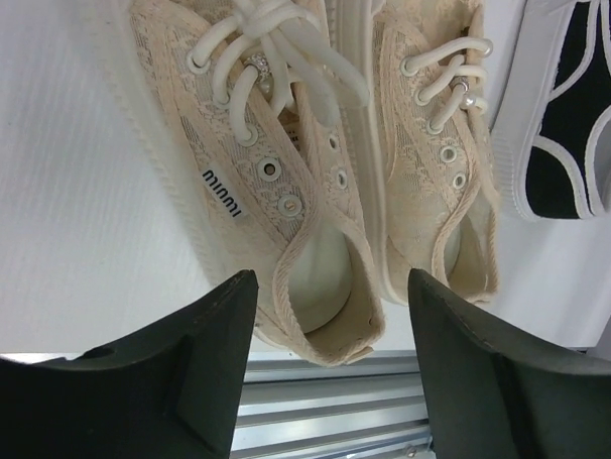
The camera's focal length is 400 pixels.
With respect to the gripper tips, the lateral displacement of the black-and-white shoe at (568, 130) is 16.7 cm right.
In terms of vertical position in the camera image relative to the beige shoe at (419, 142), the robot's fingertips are further down.
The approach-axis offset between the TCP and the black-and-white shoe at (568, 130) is 14.9 cm.
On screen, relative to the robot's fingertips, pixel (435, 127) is higher.
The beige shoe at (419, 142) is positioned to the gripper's right.
